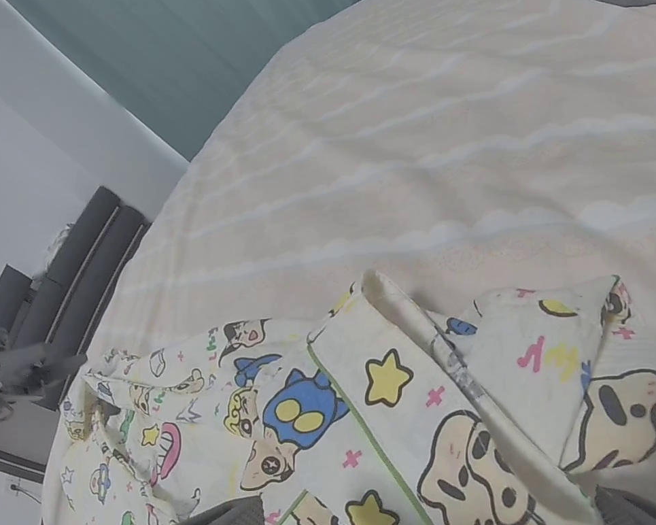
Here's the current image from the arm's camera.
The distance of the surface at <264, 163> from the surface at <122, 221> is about 189.7cm.
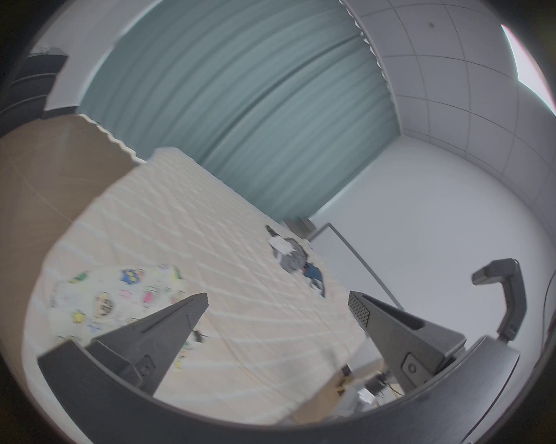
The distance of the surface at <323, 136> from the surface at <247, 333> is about 193.6cm.
